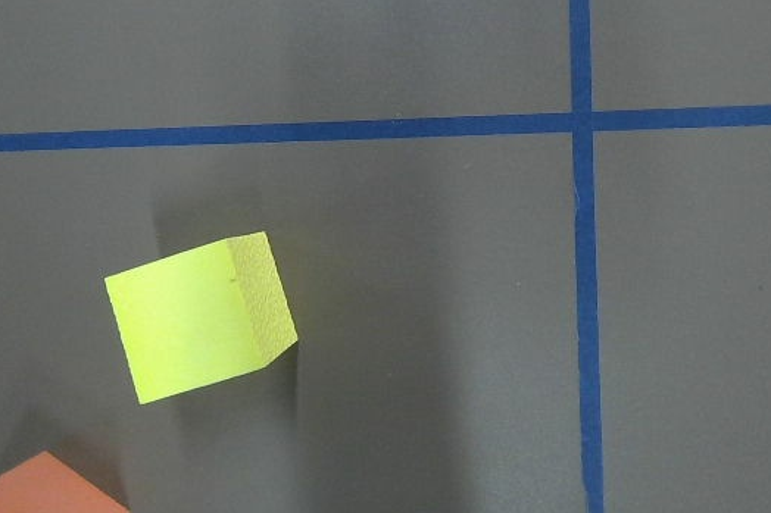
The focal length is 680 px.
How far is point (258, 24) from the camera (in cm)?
36.4
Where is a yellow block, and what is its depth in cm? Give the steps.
Pixel: (202, 313)
Opposite edges: (122, 340), (283, 291)
Span in pixels = √((283 - 122)² + (340 - 291)²) = 168 px
Physical span ≈ 8.1 cm
Depth = focal length · physical span / span in pixels = 680 · 8.1 / 168 = 32.8 cm
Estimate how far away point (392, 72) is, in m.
0.354
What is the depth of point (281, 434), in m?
0.360
